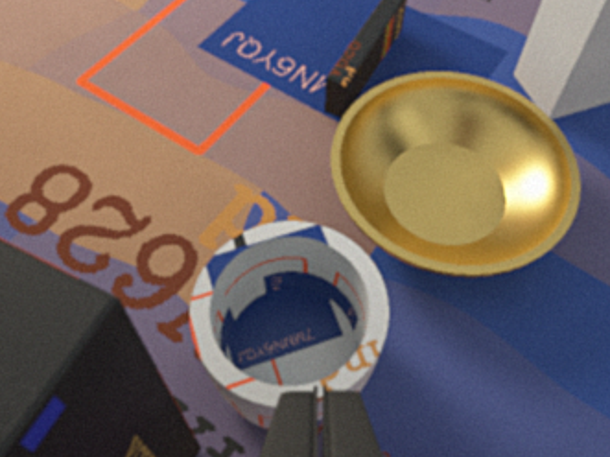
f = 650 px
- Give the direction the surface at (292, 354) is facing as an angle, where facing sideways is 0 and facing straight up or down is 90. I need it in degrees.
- 90°
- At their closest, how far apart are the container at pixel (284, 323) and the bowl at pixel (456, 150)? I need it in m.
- 0.012 m
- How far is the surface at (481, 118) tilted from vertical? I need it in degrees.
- 48°
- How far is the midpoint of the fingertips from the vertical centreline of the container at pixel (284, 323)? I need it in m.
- 0.031 m
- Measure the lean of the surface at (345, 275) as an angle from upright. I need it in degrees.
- 2°
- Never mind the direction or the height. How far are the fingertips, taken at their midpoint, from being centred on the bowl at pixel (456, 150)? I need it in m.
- 0.097 m
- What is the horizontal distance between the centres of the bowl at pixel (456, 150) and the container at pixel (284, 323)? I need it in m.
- 0.077 m
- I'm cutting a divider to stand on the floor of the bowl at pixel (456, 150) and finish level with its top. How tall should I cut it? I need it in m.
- 0.017 m
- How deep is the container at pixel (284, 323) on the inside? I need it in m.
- 0.028 m
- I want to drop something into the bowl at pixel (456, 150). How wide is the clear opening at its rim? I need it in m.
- 0.074 m
